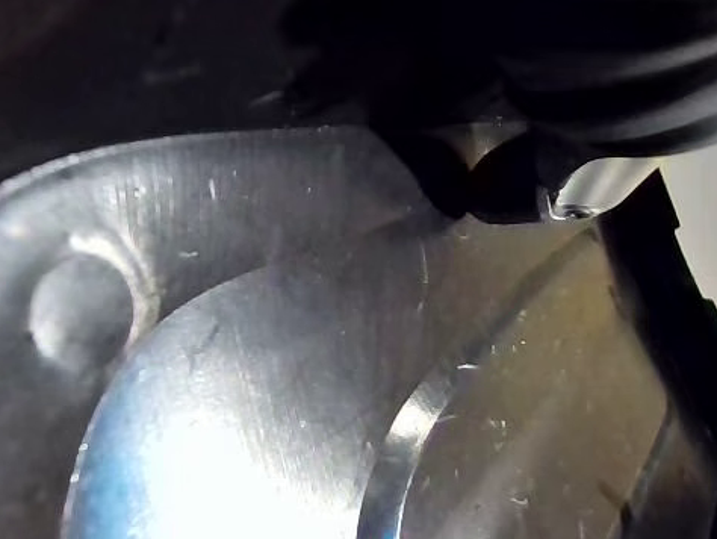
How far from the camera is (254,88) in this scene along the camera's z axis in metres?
0.077

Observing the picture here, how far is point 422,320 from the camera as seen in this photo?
105 mm

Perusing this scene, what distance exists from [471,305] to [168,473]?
0.075 meters

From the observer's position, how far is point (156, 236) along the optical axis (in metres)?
0.077

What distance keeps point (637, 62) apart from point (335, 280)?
0.202 feet

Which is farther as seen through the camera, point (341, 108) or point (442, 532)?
point (442, 532)

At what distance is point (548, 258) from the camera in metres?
0.134

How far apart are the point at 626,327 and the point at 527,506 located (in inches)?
2.92

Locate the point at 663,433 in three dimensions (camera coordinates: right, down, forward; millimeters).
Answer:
(111, 60, 169)

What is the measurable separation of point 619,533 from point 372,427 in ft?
0.340

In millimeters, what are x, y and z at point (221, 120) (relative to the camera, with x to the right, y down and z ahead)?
(-24, -27, 80)

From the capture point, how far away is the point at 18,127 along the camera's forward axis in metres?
0.064

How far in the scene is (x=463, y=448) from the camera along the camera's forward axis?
0.114 m

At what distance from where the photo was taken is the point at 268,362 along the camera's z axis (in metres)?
0.086

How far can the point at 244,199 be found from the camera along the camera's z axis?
8.3cm

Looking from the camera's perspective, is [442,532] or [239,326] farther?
[442,532]

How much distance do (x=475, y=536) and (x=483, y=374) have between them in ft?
0.128

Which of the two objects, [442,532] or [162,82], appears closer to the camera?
[162,82]

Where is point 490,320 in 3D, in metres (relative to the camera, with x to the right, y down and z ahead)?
(0.034, 0.013, 0.119)

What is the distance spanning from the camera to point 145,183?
0.076m
